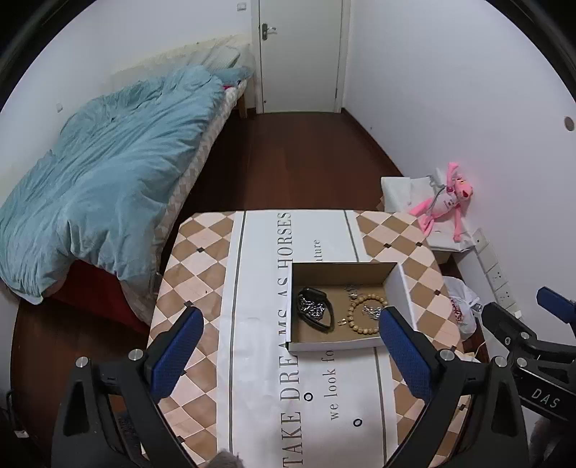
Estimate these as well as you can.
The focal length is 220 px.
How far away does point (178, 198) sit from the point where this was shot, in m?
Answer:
The depth is 0.562 metres.
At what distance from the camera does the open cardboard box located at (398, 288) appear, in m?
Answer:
0.318 metres from the camera.
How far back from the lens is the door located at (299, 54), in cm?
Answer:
Roughly 155.8 centimetres.
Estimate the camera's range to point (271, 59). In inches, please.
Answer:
It's roughly 62.7 inches from the lens.
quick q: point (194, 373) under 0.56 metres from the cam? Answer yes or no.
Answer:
yes
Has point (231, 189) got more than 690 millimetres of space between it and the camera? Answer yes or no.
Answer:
yes
